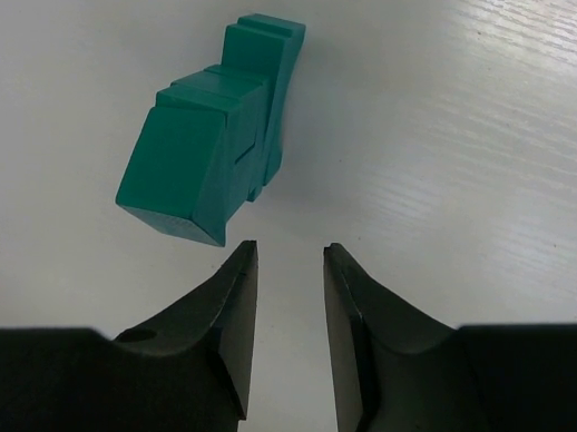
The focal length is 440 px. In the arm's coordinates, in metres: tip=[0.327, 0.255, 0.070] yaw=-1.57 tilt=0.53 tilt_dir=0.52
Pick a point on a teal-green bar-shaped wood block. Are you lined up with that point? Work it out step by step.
Teal-green bar-shaped wood block: pixel (205, 157)
Spot straight below the gripper: (338, 164)
Gap right in the image ≈ -0.022 m
Gap up in the image ≈ 0.035 m
Image right, in the arm's axes = (cos(yaw), sin(yaw)) = (cos(-1.57), sin(-1.57)) = (0.001, -1.000)
Image up, in the arm's axes = (-sin(yaw), cos(yaw)) = (1.000, 0.001)
Move = gap right × image right + gap up × image up = -0.022 × (0.001, -1.000) + 0.035 × (1.000, 0.001) = (0.035, 0.022) m
Target = tip + move = (0.327, 0.255) + (0.035, 0.022) = (0.362, 0.277) m
Length of the move = √(0.035² + 0.022²) = 0.041 m
Lined up (within 0.02 m)? 0.041 ≥ 0.02, so no
